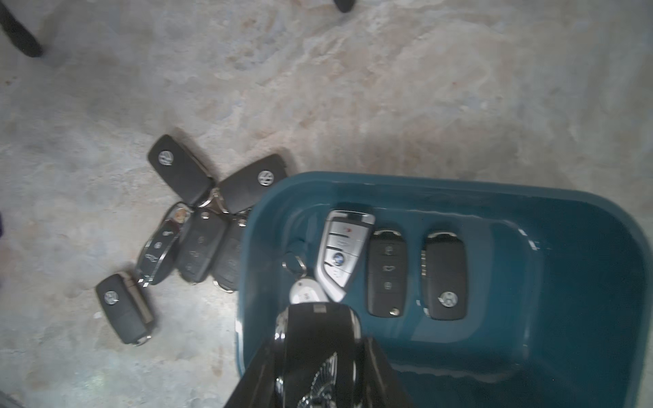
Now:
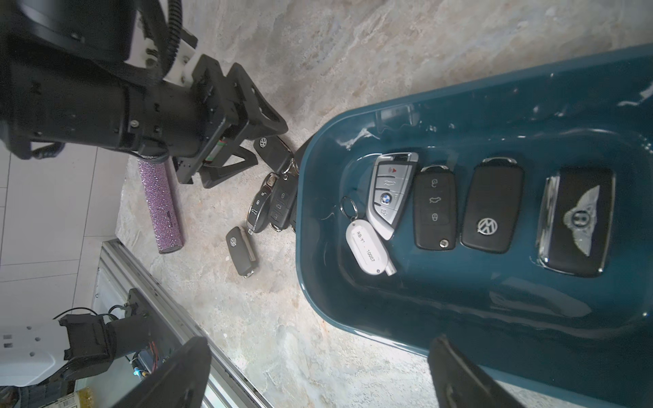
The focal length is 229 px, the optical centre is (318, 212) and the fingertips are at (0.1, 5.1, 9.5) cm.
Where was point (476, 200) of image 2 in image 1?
[435, 274]
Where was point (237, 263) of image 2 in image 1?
[120, 326]
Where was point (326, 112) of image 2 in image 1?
[264, 136]
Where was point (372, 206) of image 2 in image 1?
[322, 266]
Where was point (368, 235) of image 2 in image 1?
[317, 298]
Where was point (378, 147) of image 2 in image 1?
[329, 199]
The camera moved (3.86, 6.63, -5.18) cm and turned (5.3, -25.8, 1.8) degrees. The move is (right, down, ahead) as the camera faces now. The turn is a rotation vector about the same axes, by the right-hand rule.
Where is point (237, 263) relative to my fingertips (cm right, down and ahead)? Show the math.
Match in image 1: (120, 326)
Lens distortion: small
Without the rotation = (120, 326) rotated by (-5.3, 25.8, -1.8) degrees = (255, 328)
Disparity in y = 328 - 263 = 65 px
Pixels from centre = 328 - 212 = 116 px
Depth = (focal length * move down - pixels from centre * move ahead) / disparity = (229 * 6.63 - 116 * (-5.18)) / 65 = (1518.27 - (-600.88)) / 65 = 2119.15 / 65 = 32.6 cm
Right of the camera ~ -11.4 cm
Down from the camera ~ 6.8 cm
Offset = (right, down, depth) - fingertips = (-11.4, 6.8, 32.6) - (0.1, 5.1, 9.5) = (-11.5, 1.7, 23.1) cm
If I closed now, would that point be between the fingertips? no
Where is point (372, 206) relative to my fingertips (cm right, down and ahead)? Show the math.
Match in image 1: (322, 266)
Lens distortion: small
Without the rotation = (322, 266) rotated by (-5.3, 25.8, -1.8) degrees = (438, 296)
Disparity in y = 296 - 206 = 90 px
Pixels from centre = 296 - 212 = 84 px
Depth = (focal length * move down - pixels from centre * move ahead) / disparity = (229 * 6.63 - 84 * (-5.18)) / 90 = (1518.27 - (-435.12)) / 90 = 1953.39 / 90 = 21.7 cm
Right of the camera = (x - centre x) * depth / focal length = (372 - 318) * 21.7 / 229 = 5.1 cm
Down from the camera = (y - centre y) * depth / focal length = (206 - 212) * 21.7 / 229 = -0.6 cm
Offset = (right, down, depth) - fingertips = (5.1, -0.6, 21.7) - (0.1, 5.1, 9.5) = (5.0, -5.7, 12.2) cm
If I closed now, would that point be between the fingertips? no
